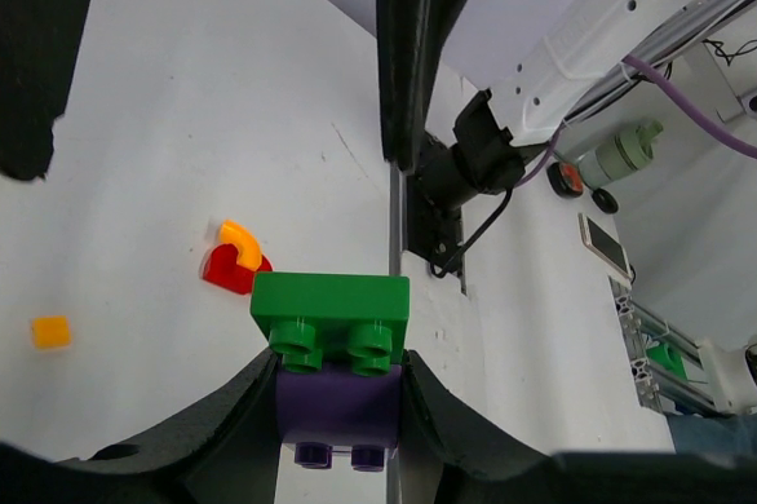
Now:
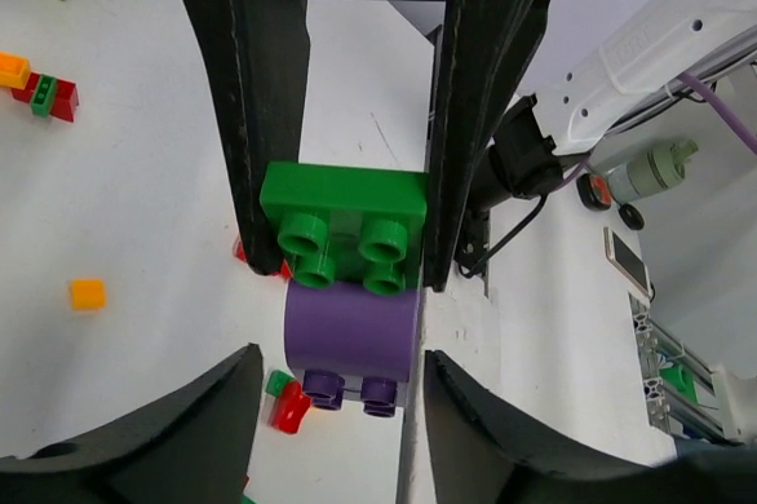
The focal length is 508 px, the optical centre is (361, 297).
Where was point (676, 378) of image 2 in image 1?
[662, 356]
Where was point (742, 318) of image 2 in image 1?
[723, 291]
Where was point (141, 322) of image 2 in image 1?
[110, 354]
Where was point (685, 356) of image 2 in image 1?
[670, 333]
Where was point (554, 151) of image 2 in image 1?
[512, 143]
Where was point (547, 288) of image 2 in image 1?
[525, 280]
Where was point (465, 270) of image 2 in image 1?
[438, 270]
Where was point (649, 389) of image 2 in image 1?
[636, 370]
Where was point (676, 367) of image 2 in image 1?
[662, 346]
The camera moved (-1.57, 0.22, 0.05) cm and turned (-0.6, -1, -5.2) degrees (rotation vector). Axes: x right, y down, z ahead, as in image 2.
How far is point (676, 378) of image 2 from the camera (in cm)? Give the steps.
Match in image 1: (662, 356)
Lens distortion: small
Without the rotation = (662, 356) rotated by (0.6, 1, 5.2) degrees = (667, 379)
Disparity in x = 667 - 676 = -9 px, too small to triangulate
Depth by eye ≈ 88.2 cm
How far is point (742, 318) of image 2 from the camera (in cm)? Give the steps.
Match in image 1: (723, 291)
Lens distortion: small
Without the rotation = (723, 291) rotated by (0.6, 1, 5.2) degrees = (736, 319)
Disparity in x = 736 - 742 = -6 px, too small to triangulate
Depth by eye ≈ 131.7 cm
